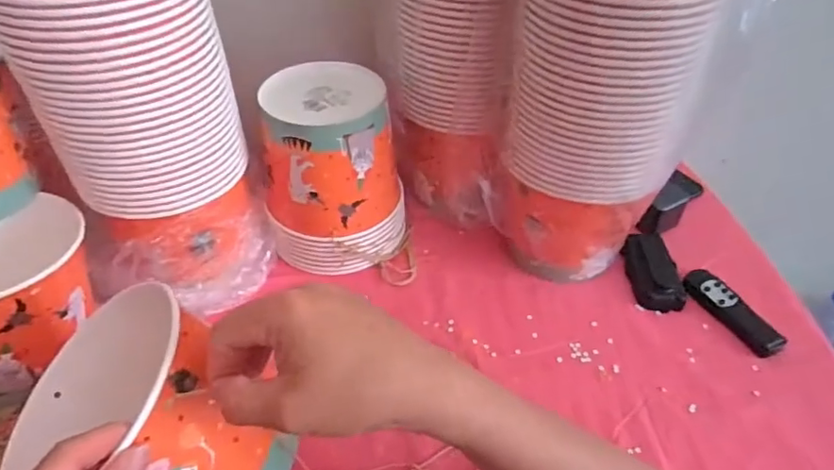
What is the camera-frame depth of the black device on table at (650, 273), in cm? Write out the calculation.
Edges: (637, 233), (665, 313)
Actual size parallel to the image plane ≈ 9.6 cm
Size in pixels = √((665 - 637)² + (313 - 233)²) = 85 px
Focal length ≈ 550 px
Depth = focal length × actual size / size in pixels = 550 × 9.6 / 85 = 62.1 cm
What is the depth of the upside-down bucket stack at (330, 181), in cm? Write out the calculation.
Edges: (317, 61), (344, 274)
Actual size parallel to the image plane ≈ 23.6 cm
Size in pixels = √((344 - 317)² + (274 - 61)²) = 215 px
Depth = focal length × actual size / size in pixels = 550 × 23.6 / 215 = 60.4 cm
